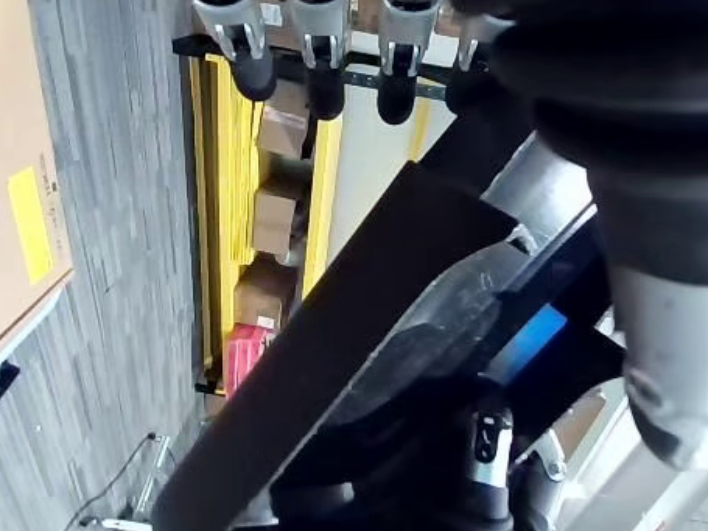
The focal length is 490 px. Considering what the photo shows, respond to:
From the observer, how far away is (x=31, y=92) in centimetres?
42.7

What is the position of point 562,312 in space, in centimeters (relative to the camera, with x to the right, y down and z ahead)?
(10.8, 2.4, 25.3)

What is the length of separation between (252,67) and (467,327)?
5.91 inches

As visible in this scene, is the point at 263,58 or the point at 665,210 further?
the point at 263,58

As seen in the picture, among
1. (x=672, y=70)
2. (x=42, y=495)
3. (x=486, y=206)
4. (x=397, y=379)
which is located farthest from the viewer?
(x=42, y=495)

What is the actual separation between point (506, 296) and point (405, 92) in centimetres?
10.3

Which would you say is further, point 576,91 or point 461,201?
point 461,201

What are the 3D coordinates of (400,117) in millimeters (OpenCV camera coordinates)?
(20, -64, 206)

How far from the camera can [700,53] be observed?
0.199 ft

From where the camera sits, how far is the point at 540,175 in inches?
7.03

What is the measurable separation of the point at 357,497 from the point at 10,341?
14.86 inches

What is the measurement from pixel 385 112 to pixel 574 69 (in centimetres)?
14.1

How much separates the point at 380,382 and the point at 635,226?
178 mm

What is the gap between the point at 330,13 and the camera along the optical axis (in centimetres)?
14.3

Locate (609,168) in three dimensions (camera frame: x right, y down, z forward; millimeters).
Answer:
(42, -16, 81)

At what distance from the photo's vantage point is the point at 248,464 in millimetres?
190

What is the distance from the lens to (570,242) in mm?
207

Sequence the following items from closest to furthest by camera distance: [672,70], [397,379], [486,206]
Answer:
[672,70] < [486,206] < [397,379]

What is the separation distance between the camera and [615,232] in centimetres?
9.4

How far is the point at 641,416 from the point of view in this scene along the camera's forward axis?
143 mm

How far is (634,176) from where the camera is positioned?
0.08 metres
